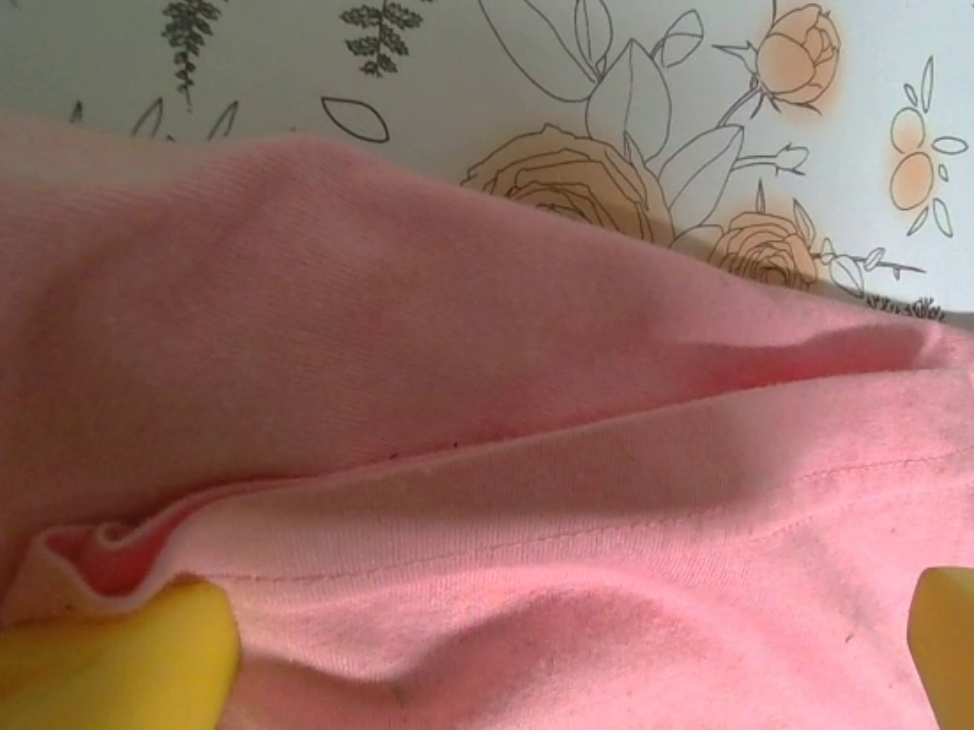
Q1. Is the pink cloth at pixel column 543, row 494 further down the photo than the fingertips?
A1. No.

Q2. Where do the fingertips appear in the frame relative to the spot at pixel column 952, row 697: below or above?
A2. The fingertips appear above the spot at pixel column 952, row 697 in the frame.

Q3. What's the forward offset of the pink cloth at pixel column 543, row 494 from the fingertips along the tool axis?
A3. Roughly 1.7 cm ahead of the tips.

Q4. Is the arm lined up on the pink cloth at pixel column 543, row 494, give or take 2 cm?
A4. Yes

